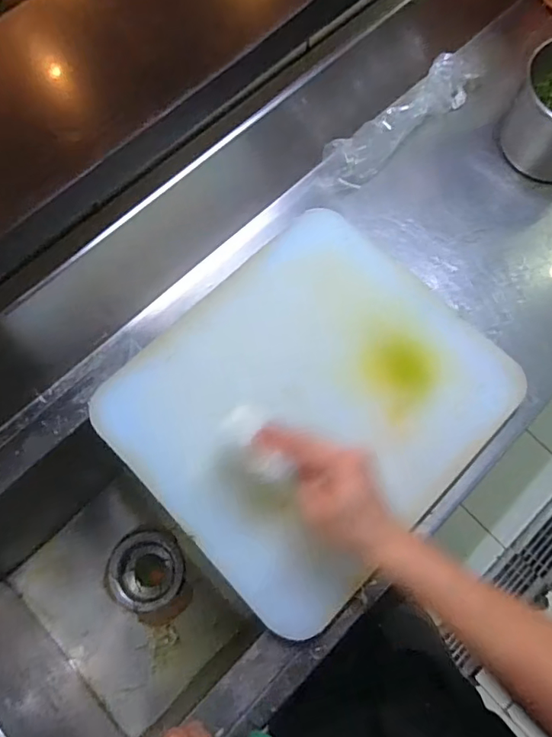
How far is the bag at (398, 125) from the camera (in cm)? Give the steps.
Opposite edges: (322, 185), (476, 63)
Physical size ≈ 27.6 cm
Size in the image = √((476 − 322)² + (185 − 63)²) = 196 px
Focal length ≈ 500 px
Depth = focal length × physical size ÷ size in the image = 500 × 27.6 ÷ 196 = 70.4 cm
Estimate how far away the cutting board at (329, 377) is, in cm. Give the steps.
Opposite edges: (431, 291), (189, 536)
Physical size ≈ 39.1 cm
Size in the image = √((431 − 189)² + (536 − 291)²) = 344 px
Depth = focal length × physical size ÷ size in the image = 500 × 39.1 ÷ 344 = 56.8 cm
